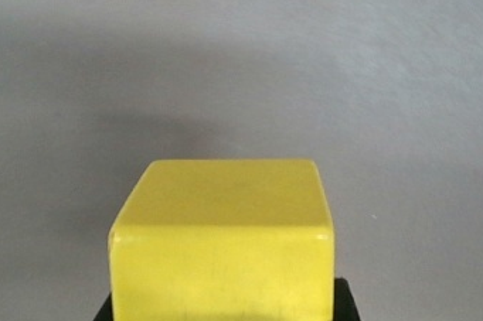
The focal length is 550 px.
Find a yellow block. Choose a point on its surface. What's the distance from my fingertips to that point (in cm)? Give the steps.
Where the fingertips would meet: at (230, 306), depth ≈ 16.4 cm
Yellow block: at (221, 245), depth ≈ 12.1 cm
Ahead = object depth - fingertip depth = 12.1 - 16.4 = -4.3 cm
Right of the fingertips ≈ 0.1 cm
Down from the fingertips ≈ -2.9 cm
Straight-line distance = √(ahead² + right² + down²) = √((-4.3)² + 0.1² + (-2.9)²) = 5.2 cm
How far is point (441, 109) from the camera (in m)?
0.28
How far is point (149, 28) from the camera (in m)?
0.27
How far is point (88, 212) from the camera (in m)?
0.28
